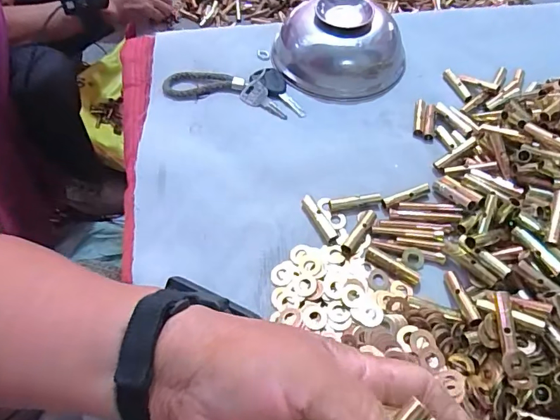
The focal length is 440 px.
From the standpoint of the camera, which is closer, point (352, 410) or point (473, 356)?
point (352, 410)

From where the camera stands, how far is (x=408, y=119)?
412 millimetres

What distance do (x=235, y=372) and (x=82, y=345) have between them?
97mm

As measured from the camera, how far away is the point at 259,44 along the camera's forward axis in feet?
1.52

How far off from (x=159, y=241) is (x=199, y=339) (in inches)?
5.32

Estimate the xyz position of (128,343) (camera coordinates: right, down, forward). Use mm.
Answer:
(-74, 65, 234)

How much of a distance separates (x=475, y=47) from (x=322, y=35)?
0.20 m

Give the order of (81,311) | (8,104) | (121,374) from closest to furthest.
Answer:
(121,374) < (81,311) < (8,104)

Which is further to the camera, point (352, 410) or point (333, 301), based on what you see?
point (333, 301)

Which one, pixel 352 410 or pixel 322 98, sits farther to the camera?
pixel 322 98

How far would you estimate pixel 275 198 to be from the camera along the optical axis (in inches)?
14.18

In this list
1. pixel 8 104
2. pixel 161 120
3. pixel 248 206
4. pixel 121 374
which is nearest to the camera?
pixel 121 374

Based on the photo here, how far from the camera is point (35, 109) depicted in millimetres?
771

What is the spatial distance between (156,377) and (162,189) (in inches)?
6.65

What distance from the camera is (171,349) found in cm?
22.6

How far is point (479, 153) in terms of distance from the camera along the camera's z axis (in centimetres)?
38.2

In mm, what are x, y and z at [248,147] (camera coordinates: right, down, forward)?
(-27, -57, 389)

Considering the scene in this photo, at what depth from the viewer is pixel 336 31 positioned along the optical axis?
40.6 cm

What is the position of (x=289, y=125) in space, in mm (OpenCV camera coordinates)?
(10, -82, 410)

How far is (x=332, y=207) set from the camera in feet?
1.16

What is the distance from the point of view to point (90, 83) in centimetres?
120.1

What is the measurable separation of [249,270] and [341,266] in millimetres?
68

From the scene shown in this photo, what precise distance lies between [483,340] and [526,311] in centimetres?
3.5
